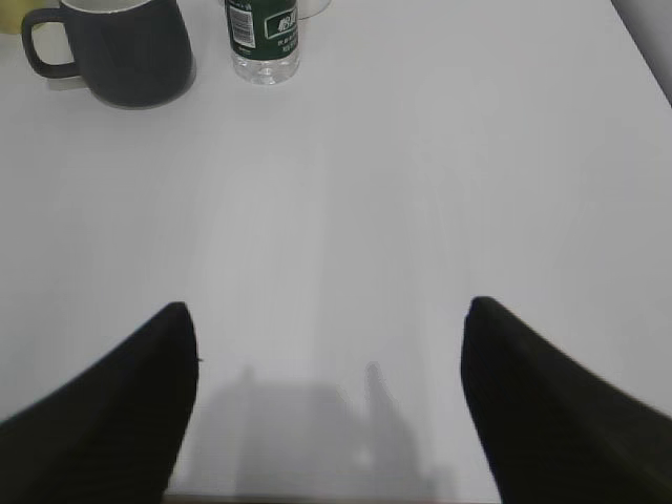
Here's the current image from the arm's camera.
wrist image vertical delta from the gripper's centerline to the cestbon	Up: 4.7 cm
the dark navy-grey mug approach depth from the fingertips	28.4 cm
fingertip advance needed to reach the cestbon	32.1 cm
fingers-to-dark navy-grey mug vertical offset, gripper frame	Up: 3.7 cm
